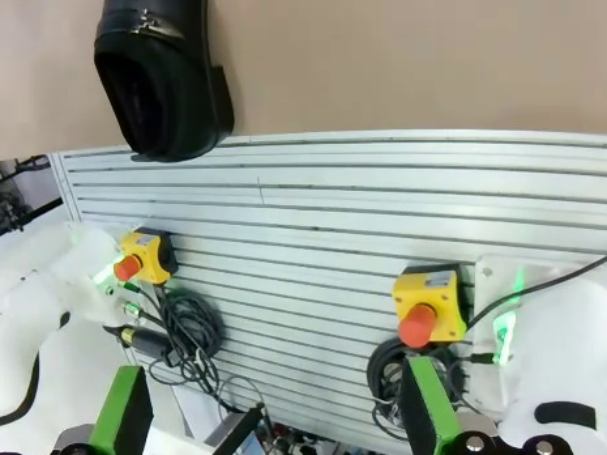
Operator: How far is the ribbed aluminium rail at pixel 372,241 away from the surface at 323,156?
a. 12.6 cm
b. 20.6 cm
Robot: a. 12.6 cm
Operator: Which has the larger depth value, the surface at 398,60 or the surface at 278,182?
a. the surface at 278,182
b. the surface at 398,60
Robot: a. the surface at 278,182
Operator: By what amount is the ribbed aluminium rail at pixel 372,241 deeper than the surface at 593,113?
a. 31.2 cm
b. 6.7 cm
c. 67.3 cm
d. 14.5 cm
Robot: a. 31.2 cm
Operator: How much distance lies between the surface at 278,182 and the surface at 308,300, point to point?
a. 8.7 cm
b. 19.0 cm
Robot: b. 19.0 cm
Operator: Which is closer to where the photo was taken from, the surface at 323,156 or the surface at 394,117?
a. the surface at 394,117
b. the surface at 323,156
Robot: a. the surface at 394,117
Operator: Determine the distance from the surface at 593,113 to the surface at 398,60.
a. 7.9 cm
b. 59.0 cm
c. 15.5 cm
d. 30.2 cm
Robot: c. 15.5 cm
